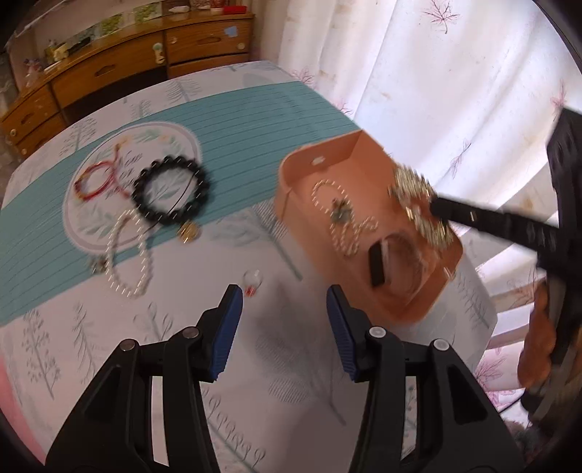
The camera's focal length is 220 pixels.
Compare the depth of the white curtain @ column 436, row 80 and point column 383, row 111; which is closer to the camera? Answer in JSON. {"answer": "white curtain @ column 436, row 80"}
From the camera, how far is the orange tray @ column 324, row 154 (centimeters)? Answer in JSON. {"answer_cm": 22}
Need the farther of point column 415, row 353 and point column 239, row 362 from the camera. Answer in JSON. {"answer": "point column 239, row 362"}
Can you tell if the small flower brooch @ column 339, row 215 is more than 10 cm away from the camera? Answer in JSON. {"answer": true}
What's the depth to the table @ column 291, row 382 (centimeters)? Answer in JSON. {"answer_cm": 15}
